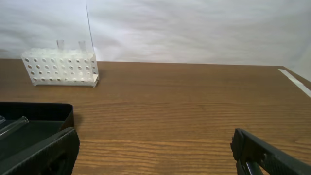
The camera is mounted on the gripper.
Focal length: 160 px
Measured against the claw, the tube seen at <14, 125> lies left.
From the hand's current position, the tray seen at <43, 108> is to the left.
